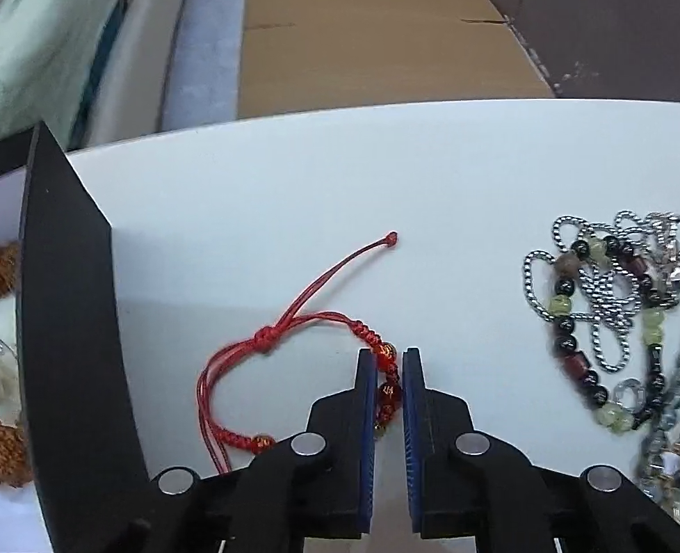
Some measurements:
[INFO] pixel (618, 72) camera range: 607 mm
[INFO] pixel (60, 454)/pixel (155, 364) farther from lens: pixel (155, 364)
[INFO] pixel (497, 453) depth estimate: 74 mm
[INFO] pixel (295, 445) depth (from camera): 81 mm
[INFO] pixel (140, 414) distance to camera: 121 mm
